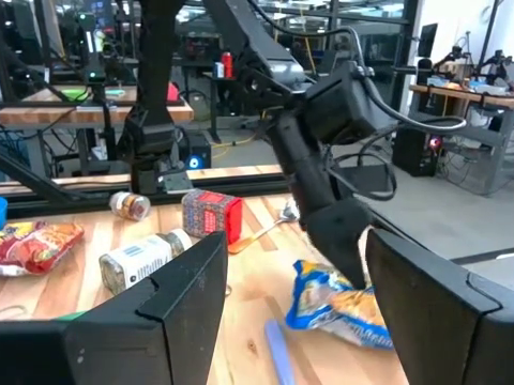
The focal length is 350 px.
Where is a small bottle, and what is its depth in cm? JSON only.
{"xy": [134, 261], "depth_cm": 40.8}
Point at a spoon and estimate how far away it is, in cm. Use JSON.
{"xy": [236, 249], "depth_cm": 51.5}
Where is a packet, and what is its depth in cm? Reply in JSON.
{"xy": [335, 309], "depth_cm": 36.8}
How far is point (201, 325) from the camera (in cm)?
7.9
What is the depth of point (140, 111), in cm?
56.2
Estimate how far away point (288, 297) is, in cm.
42.3
